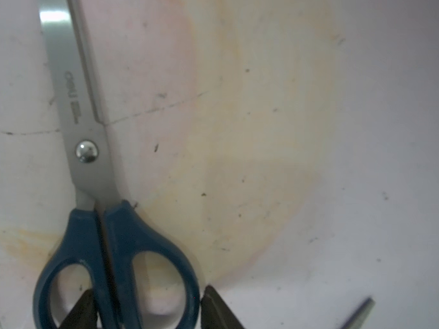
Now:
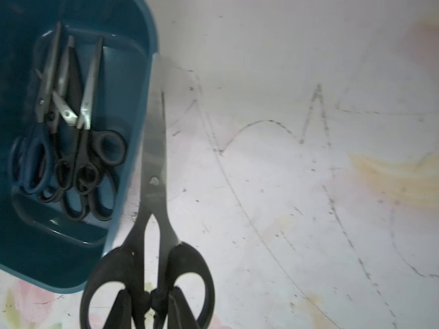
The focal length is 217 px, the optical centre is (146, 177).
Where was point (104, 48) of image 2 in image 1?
out of view
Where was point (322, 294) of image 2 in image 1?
out of view
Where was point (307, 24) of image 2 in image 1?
out of view
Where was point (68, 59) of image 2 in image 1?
out of view
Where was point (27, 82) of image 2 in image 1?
out of view
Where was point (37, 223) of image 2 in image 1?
out of view
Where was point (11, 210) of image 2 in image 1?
out of view
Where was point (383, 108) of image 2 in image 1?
[20, 118]
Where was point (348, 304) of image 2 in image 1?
out of view
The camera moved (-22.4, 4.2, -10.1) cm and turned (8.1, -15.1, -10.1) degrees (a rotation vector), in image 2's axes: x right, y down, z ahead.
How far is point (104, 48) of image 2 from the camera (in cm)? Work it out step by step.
Match in image 1: out of view, so can't triangulate
Depth ≈ 22.9 cm
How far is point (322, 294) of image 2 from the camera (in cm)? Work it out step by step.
Match in image 1: out of view, so can't triangulate
Depth ≈ 21.2 cm
